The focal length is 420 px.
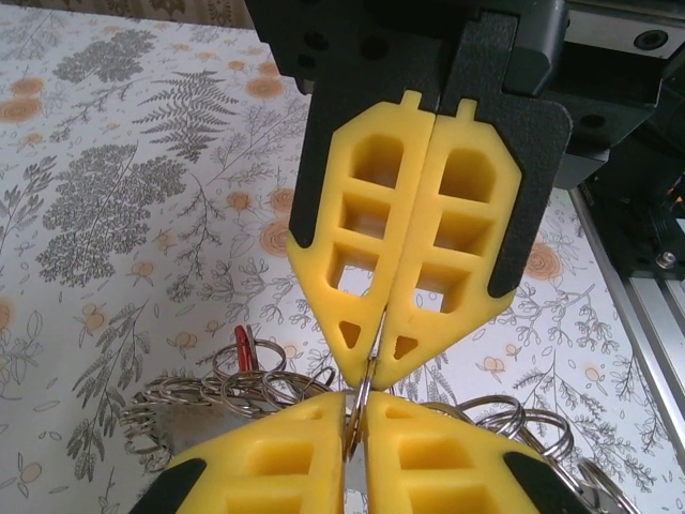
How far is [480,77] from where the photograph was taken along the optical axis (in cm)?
8.0

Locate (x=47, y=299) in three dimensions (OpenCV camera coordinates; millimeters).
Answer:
(-202, 28, 279)

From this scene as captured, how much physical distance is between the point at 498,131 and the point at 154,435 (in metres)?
0.239

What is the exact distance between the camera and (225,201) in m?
0.348

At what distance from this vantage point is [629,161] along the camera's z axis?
1.140 feet

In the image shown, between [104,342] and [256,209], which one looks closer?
[104,342]

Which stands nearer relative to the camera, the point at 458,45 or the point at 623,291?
the point at 458,45

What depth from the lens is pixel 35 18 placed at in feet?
1.676

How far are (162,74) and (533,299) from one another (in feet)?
1.447

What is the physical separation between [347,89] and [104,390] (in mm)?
244

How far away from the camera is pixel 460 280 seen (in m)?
0.092

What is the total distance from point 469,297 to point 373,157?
1.45 inches

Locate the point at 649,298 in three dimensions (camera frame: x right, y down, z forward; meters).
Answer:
(0.237, 0.032, 0.322)

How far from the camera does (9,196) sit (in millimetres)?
332

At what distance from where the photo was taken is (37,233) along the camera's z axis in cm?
31.2

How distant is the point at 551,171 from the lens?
8.1 cm

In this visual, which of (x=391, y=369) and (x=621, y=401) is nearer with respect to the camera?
(x=391, y=369)
